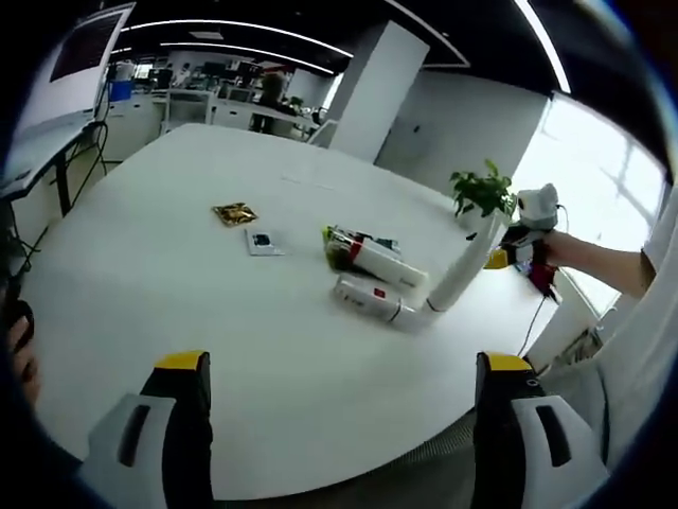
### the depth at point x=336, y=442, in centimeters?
13.8

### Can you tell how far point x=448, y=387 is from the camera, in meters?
0.221

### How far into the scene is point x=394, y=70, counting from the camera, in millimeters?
2132

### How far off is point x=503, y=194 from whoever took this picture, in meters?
0.814

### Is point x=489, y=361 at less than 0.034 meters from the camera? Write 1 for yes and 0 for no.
0

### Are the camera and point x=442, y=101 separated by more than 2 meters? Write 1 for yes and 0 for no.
1

